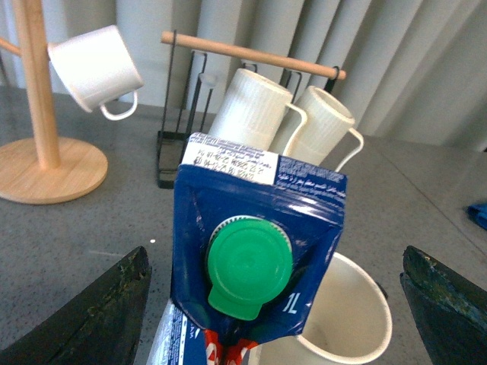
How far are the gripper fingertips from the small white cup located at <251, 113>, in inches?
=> Approximately 10.7 in.
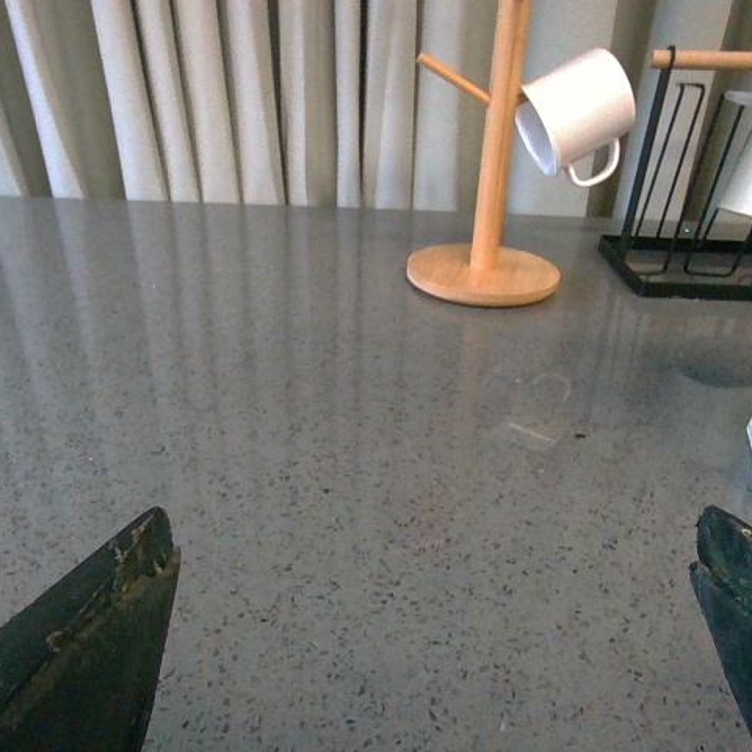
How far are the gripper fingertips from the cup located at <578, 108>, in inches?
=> Approximately 16.6 in.
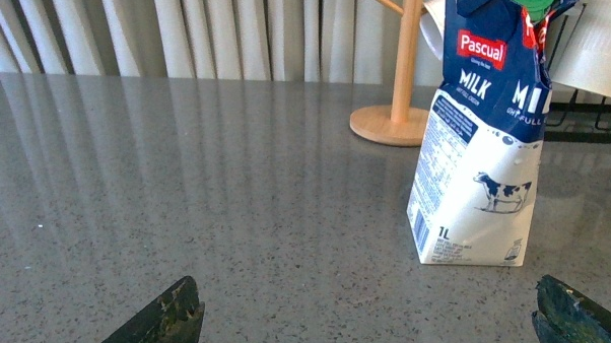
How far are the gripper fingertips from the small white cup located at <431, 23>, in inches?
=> Approximately 17.4 in.
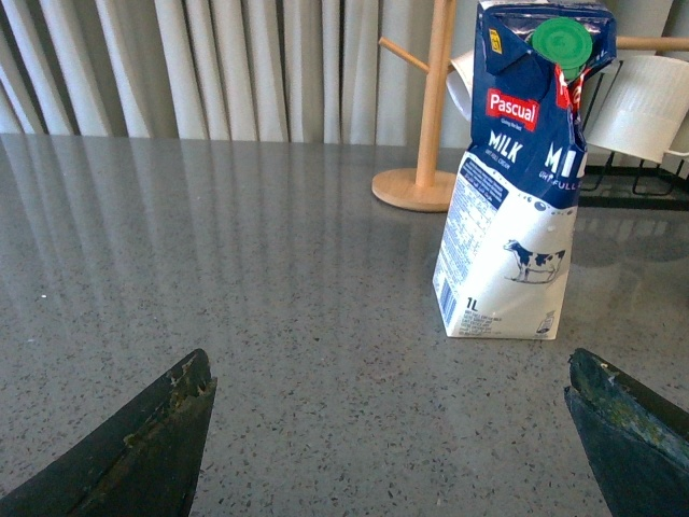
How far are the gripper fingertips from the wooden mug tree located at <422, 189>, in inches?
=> Approximately 17.0 in.
